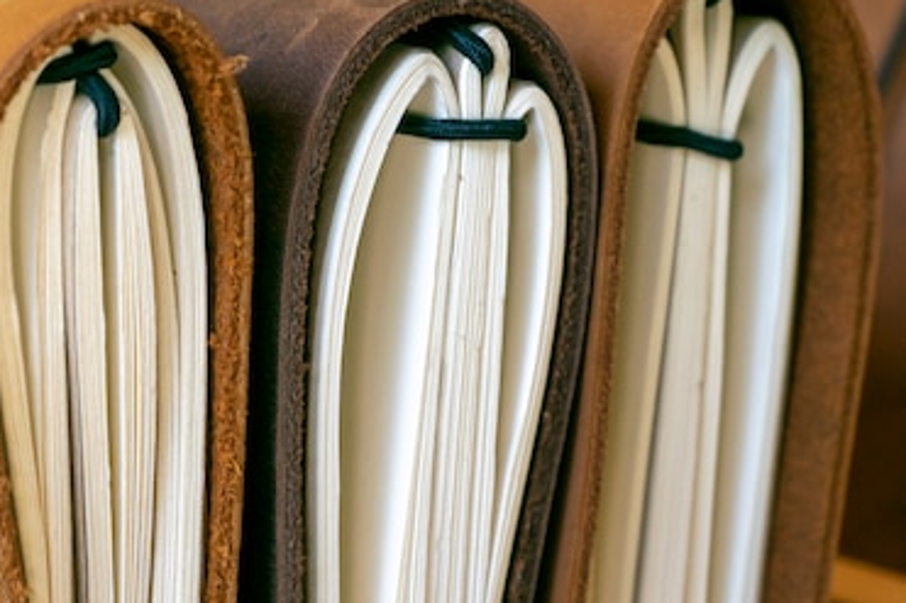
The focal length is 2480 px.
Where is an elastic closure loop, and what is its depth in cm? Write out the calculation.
Pixel: (687, 140)
Edges: (636, 128), (741, 152)
Apparent size = √((741 − 636)² + (152 − 128)²) = 108 px
Physical size ≈ 1.4 cm
Depth = focal length × physical size ÷ apparent size = 2480 × 1.4 ÷ 108 = 32.1 cm
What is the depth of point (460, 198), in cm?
30.0
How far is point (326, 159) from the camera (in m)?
0.294
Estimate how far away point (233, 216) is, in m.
0.294
